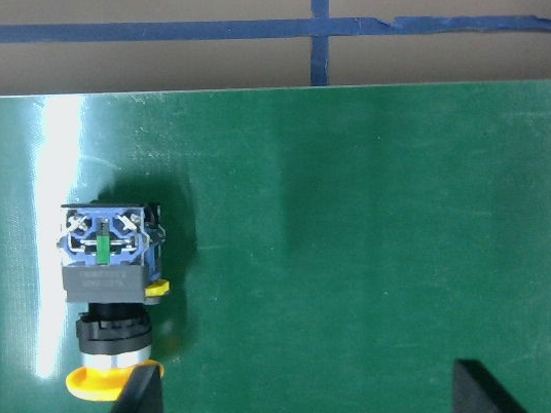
Which horizontal and vertical shift centers the end effector on the yellow button at (106,291), in cm? Answer: left: 7.8 cm; up: 1.6 cm
If the hand keeps moving straight where it points, how far until the fingertips are level with the yellow button at (106,291), in cm? Answer: approx. 3.8 cm
